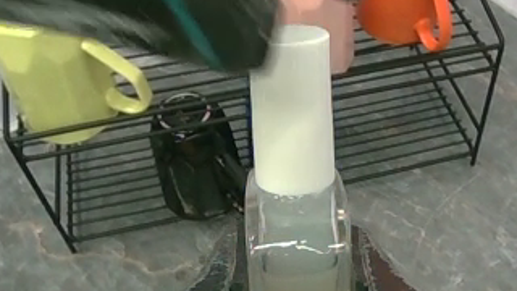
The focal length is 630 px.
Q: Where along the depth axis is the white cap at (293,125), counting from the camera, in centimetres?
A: Around 12 cm
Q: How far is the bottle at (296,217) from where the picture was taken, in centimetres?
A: Around 12 cm
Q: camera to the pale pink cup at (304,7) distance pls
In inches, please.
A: Around 20 in
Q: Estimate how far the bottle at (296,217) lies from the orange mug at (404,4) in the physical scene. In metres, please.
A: Around 0.47 m
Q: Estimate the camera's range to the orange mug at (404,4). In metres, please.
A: Around 0.56 m
